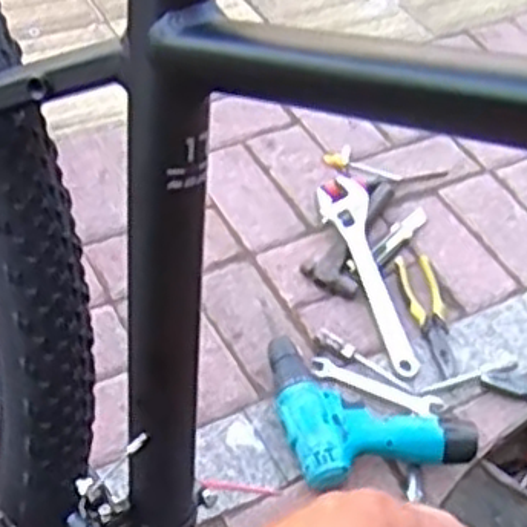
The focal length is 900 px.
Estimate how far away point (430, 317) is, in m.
1.105
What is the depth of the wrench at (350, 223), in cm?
113.3
